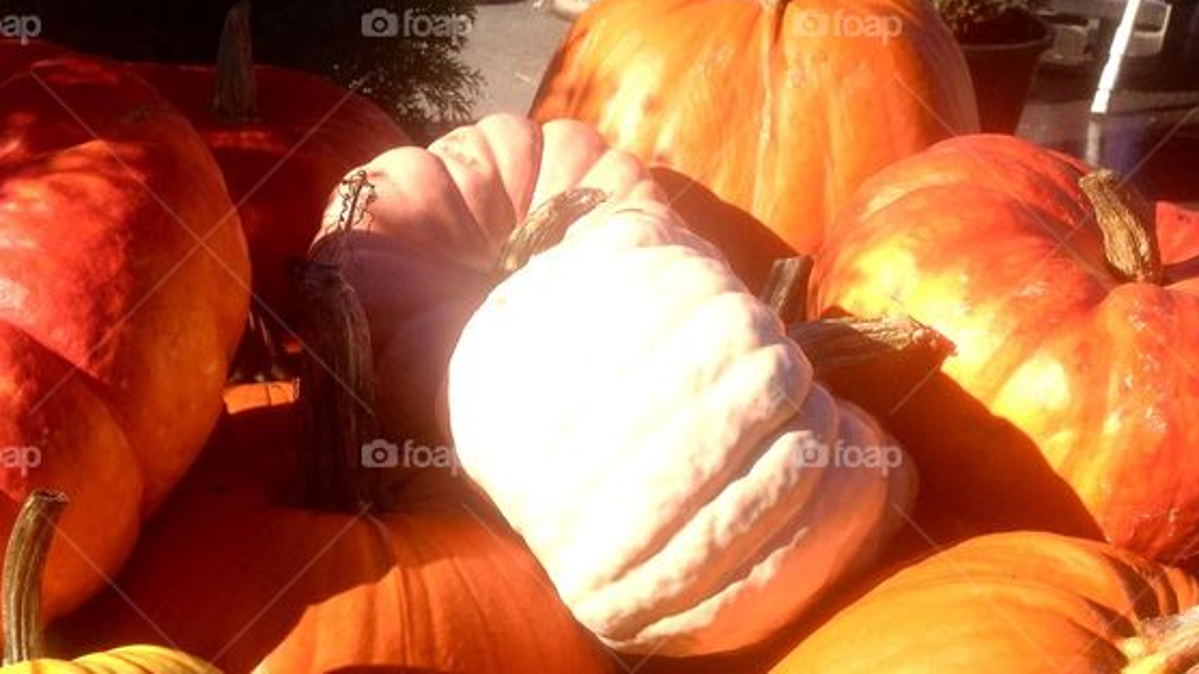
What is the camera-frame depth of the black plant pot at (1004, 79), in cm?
241.1
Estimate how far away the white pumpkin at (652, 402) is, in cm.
67.3
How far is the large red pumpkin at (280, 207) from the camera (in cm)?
90.8
